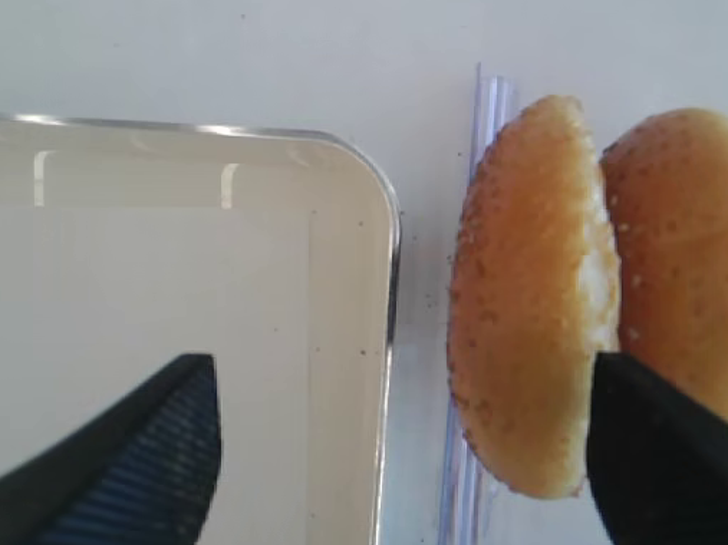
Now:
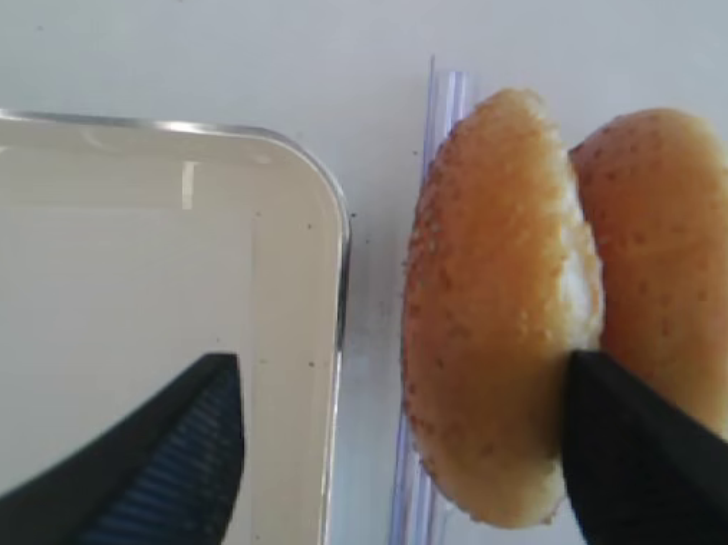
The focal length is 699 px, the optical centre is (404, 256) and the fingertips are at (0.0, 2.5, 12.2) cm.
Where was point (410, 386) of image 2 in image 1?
[450, 365]
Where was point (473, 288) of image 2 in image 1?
[503, 277]
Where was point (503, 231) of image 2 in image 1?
[532, 227]
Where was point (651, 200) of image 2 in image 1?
[681, 191]
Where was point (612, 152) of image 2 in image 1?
[644, 150]
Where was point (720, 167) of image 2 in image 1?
out of view
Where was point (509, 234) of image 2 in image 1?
[536, 230]
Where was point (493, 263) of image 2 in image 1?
[522, 255]
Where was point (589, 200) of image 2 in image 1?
[623, 193]
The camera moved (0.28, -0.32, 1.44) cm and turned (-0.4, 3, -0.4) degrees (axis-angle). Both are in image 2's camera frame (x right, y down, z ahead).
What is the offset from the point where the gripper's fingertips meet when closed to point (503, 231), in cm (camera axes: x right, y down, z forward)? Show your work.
In image 1: (532, 227)
Lens distortion: small
Without the rotation = (532, 227) rotated by (0.4, -3, 0.4) degrees = (495, 223)
Parallax in x = 495 − 503 = -8 px, too small to triangulate
Estimated depth ≈ 11.7 cm
Right of the camera = (x − centre x) × depth / focal length = (503 − 404) × 11.7 / 699 = 1.7 cm
Down from the camera = (y − centre y) × depth / focal length = (231 − 256) × 11.7 / 699 = -0.4 cm
Offset = (right, down, depth) − fingertips = (1.7, -0.4, 11.7) − (0.0, 2.5, 12.2) = (1.7, -2.9, -0.5) cm
Between the fingers? no
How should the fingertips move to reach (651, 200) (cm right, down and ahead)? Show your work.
In image 1: (681, 191)
Lens distortion: small, but the parallax is too slight for a reliable depth
Estimated depth ≈ 13.0 cm
Right of the camera = (x − centre x) × depth / focal length = (651 − 404) × 13.0 / 699 = 4.6 cm
Down from the camera = (y − centre y) × depth / focal length = (200 − 256) × 13.0 / 699 = -1.0 cm
Offset = (right, down, depth) − fingertips = (4.6, -1.0, 13.0) − (0.0, 2.5, 12.2) = (4.6, -3.5, 0.8) cm
Between the fingers? no
